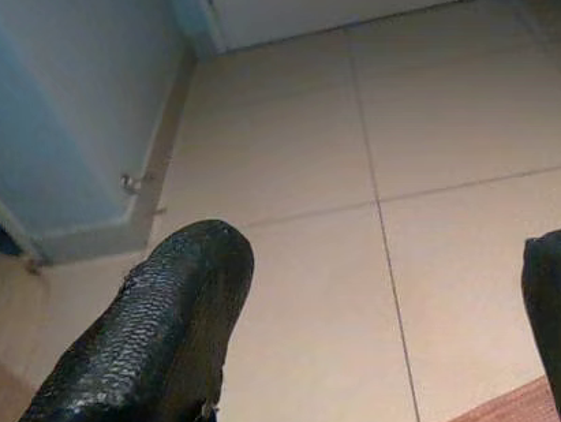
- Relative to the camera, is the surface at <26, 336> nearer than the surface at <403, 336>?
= no
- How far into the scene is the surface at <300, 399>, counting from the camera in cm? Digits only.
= 89.4
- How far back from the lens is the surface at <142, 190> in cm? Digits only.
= 126.5
